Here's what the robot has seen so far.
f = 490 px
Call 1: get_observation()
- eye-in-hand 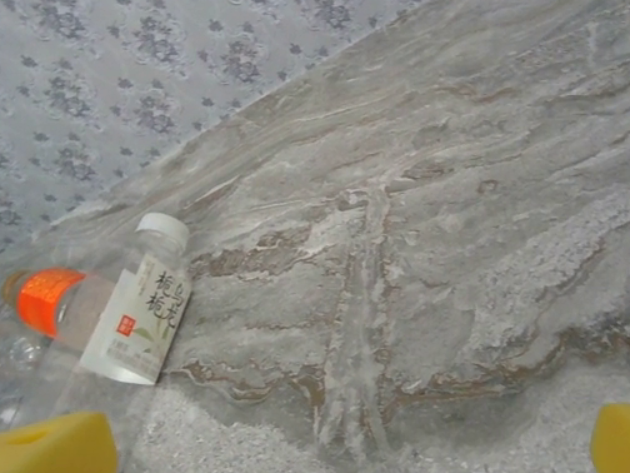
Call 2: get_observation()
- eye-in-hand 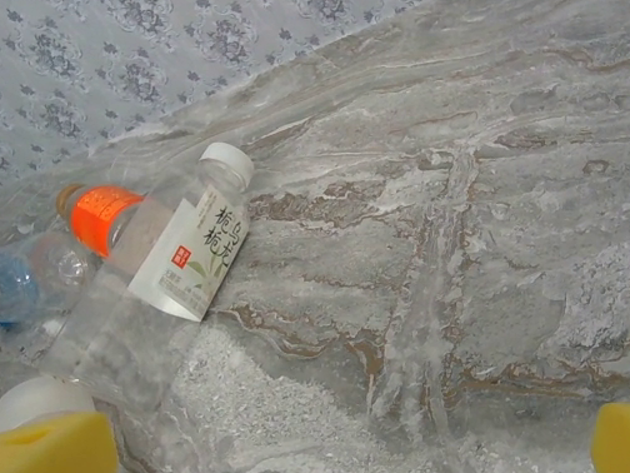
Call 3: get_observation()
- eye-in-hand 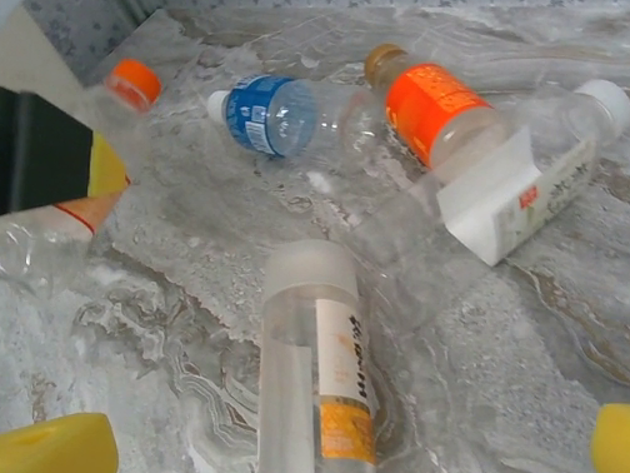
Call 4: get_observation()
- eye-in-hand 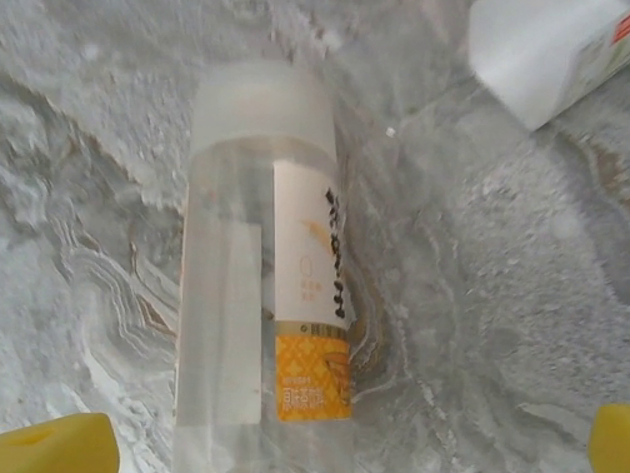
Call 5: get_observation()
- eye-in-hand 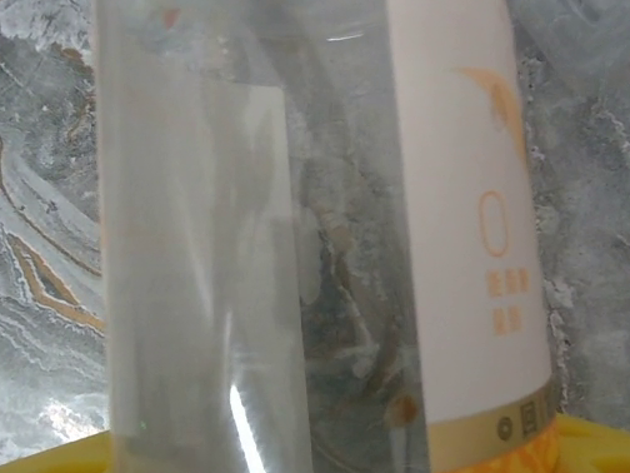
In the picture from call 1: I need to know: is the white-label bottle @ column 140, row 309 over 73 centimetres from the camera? no
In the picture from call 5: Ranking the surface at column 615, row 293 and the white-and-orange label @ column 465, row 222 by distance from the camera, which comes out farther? the surface at column 615, row 293
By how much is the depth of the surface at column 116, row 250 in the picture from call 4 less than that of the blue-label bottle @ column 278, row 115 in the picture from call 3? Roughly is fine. 15 centimetres
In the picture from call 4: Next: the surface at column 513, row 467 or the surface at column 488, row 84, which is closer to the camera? the surface at column 513, row 467
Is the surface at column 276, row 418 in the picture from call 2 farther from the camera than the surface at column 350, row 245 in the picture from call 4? yes
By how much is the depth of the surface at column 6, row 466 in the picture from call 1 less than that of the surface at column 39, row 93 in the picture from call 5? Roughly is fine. 4 centimetres
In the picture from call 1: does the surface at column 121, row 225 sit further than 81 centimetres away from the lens no
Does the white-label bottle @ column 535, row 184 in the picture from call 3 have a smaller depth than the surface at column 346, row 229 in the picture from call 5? no
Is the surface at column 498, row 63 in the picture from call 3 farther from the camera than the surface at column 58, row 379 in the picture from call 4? yes
